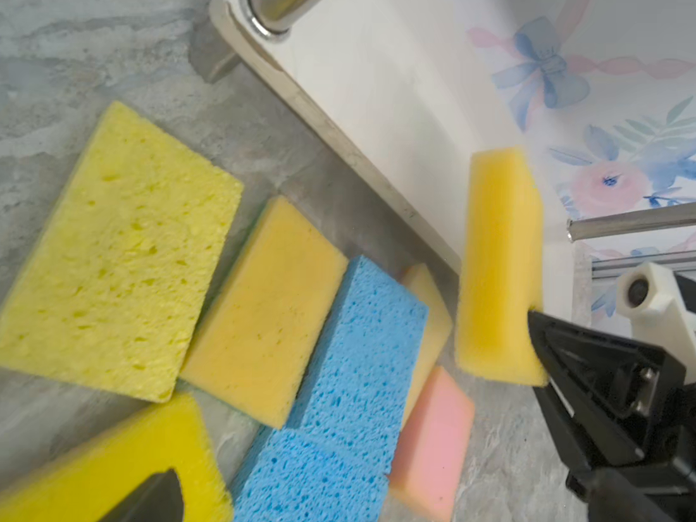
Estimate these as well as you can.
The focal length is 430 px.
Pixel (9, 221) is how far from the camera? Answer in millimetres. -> Approximately 197 millimetres.
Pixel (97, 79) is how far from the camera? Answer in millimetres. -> Approximately 226 millimetres.
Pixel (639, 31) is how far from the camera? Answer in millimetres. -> Approximately 481 millimetres.
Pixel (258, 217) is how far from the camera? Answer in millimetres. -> Approximately 284 millimetres.
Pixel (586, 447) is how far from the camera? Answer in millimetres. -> Approximately 227 millimetres.
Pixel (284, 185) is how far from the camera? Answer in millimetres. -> Approximately 303 millimetres.
